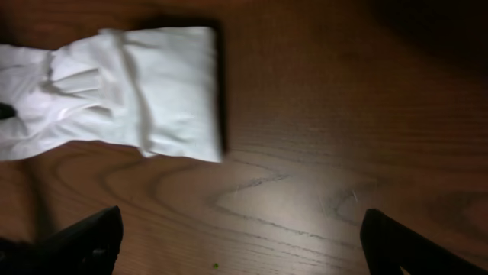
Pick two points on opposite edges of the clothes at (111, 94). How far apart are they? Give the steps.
True size ~ 14.4 cm
Edge pixels: (111, 30), (111, 143)
Size in pixels = 143 - 30 = 113 px
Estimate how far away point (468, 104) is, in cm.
19.7
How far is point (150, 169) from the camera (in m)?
0.333
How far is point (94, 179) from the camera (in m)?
0.379
